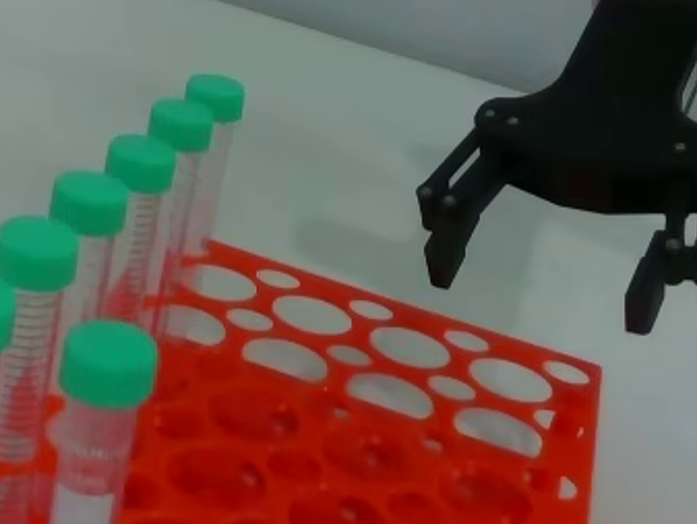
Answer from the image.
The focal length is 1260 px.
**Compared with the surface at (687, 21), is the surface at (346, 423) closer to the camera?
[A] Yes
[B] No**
A

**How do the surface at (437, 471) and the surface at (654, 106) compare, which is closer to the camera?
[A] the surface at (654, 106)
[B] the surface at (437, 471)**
B

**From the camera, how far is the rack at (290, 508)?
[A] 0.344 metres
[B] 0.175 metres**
A

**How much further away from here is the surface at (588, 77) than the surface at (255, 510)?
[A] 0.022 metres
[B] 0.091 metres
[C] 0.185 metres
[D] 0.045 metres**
C

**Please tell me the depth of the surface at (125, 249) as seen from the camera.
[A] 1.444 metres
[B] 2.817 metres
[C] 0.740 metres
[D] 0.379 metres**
D

